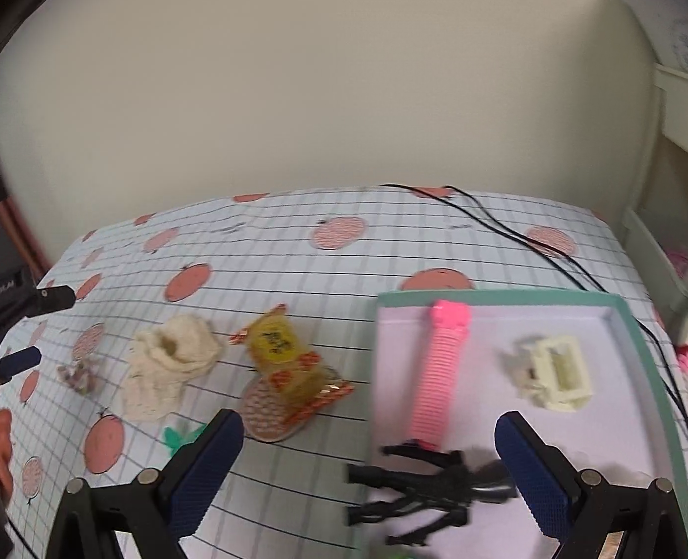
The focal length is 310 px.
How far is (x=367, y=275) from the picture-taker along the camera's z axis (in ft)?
0.98

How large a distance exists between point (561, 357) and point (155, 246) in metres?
0.56

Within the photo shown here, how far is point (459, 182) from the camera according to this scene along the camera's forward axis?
44.6cm

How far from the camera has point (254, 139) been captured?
1.563ft

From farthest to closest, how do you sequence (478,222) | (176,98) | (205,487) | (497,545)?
(176,98) → (478,222) → (497,545) → (205,487)

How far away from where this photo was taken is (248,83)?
40.9 cm

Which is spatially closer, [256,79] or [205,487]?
[205,487]

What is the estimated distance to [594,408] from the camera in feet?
0.50

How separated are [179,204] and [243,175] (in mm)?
196

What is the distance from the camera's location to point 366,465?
16.6 cm

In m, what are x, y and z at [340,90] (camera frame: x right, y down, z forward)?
(-0.010, -0.287, 0.395)

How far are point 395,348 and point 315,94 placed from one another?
394 mm

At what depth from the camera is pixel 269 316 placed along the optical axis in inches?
9.70

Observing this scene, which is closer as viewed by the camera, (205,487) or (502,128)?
(205,487)

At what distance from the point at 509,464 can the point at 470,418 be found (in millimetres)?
107

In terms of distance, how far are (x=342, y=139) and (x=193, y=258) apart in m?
0.28

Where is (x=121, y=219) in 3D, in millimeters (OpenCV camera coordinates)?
(-617, -191, 671)

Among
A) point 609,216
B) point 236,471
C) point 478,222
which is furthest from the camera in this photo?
point 609,216

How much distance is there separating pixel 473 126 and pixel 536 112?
103 mm

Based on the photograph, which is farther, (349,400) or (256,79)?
(256,79)

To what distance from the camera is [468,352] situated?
0.694 ft

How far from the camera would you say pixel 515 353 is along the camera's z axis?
0.20 metres

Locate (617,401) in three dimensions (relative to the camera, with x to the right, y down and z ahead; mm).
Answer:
(213, 86, 151)
